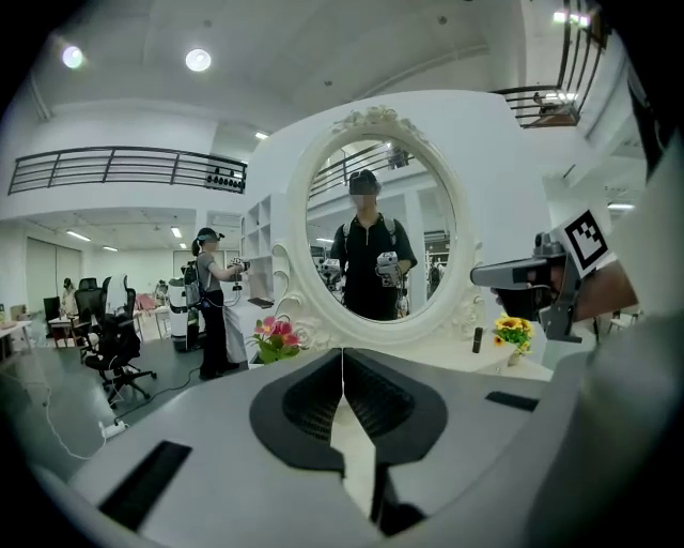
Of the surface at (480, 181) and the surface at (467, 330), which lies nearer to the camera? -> the surface at (467, 330)
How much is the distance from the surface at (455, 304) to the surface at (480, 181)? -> about 68.1 centimeters
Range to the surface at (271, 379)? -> about 6.7 centimeters
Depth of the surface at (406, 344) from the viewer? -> about 40.0 centimeters
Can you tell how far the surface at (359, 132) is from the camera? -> about 38.5 centimeters
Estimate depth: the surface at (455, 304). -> about 41.6 centimeters
